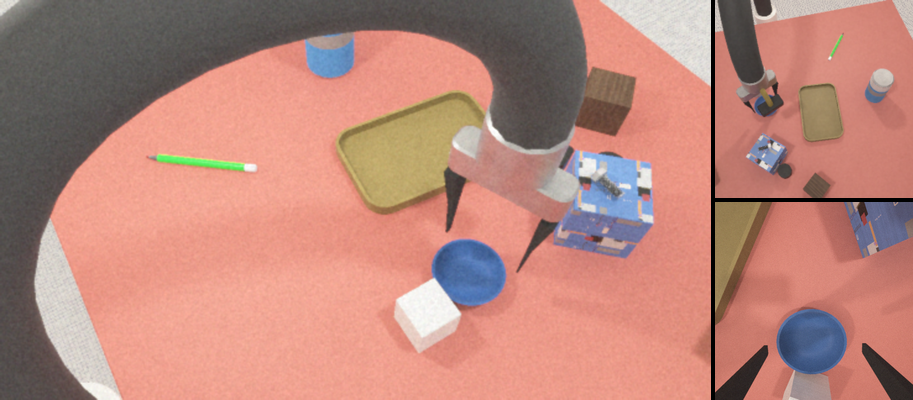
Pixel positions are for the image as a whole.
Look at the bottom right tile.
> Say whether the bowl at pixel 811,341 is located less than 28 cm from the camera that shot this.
yes
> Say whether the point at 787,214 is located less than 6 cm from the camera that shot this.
no
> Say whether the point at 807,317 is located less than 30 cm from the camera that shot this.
yes
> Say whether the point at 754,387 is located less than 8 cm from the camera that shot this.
no
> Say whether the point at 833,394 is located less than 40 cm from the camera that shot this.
yes
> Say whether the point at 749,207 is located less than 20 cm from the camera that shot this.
yes
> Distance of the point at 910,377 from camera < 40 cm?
yes
